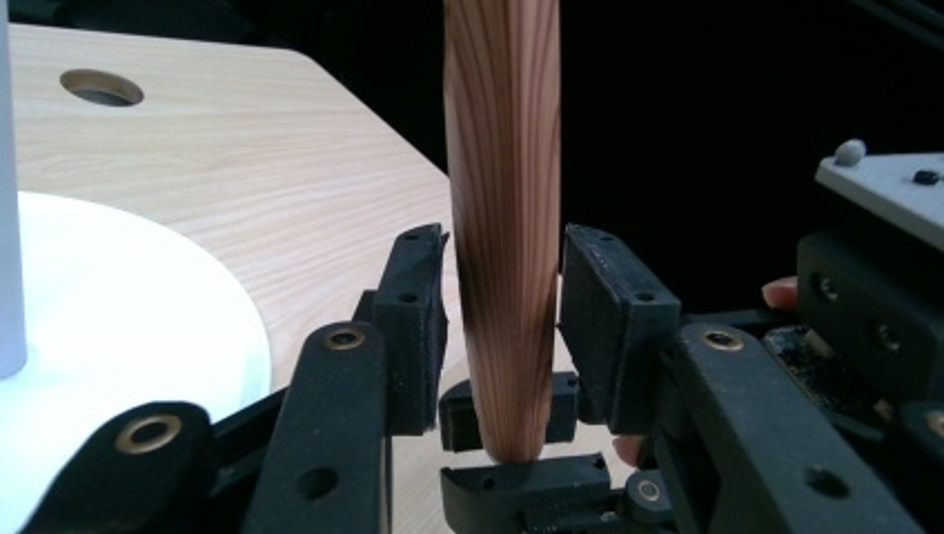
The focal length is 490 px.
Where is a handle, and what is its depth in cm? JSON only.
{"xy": [506, 223], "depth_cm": 8.2}
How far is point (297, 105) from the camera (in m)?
0.473
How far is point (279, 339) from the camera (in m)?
0.273
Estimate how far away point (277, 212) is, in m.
0.348
